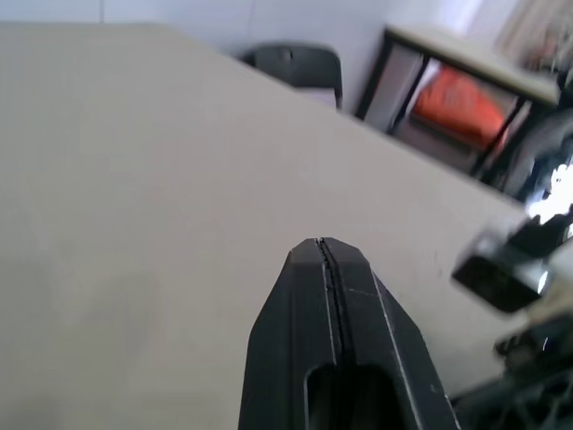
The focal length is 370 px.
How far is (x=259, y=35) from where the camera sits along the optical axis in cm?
86.3

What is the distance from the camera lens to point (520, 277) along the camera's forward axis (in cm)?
17.1

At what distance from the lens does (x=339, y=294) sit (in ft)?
0.225

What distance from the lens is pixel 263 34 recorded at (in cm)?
87.6

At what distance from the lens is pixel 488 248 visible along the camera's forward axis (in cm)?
18.1

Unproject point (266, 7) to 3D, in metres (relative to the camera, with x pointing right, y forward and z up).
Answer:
(-0.046, 0.838, 0.472)

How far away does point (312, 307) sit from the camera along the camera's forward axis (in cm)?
6.6

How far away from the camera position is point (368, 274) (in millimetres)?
75

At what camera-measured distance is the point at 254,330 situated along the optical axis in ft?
0.230

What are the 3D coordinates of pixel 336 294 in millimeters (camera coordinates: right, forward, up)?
(9, 69, -15)

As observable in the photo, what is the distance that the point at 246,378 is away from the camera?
6.2 centimetres

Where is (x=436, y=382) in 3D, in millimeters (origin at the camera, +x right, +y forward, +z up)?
(25, 59, -27)
